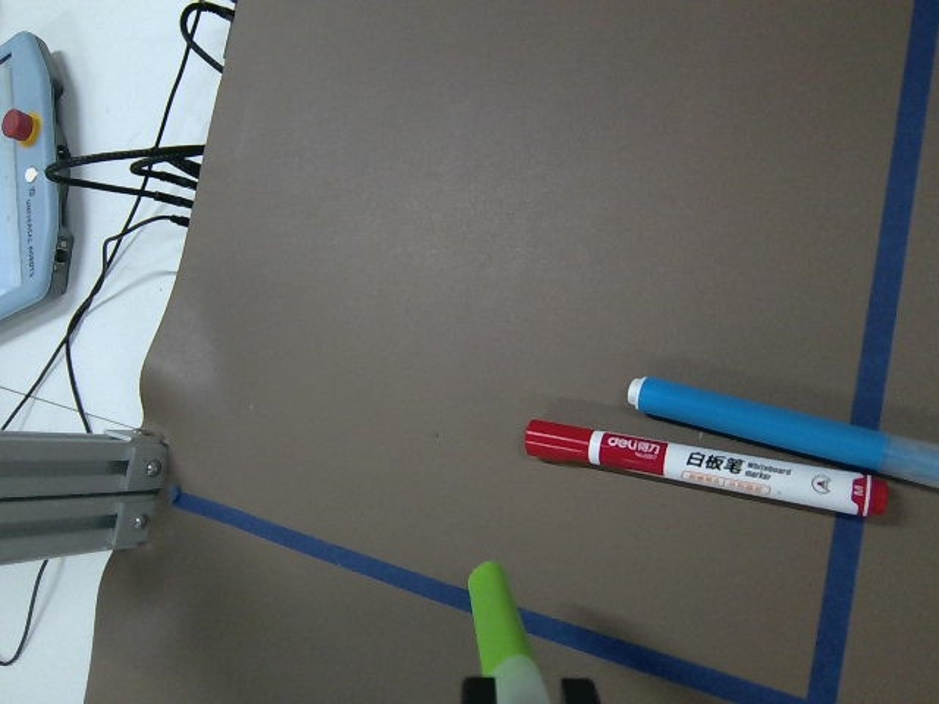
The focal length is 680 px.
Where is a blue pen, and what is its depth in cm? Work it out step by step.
Location: (794, 431)
Edge pixels: (780, 448), (790, 411)
Size in pixels = √((790 - 780)² + (448 - 411)²) = 38 px
True size ≈ 1.5 cm
Distance = focal length · true size / size in pixels = 680 · 1.5 / 38 = 26.8 cm
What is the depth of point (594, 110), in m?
0.334
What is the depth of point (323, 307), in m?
0.391
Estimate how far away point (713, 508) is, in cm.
28.5
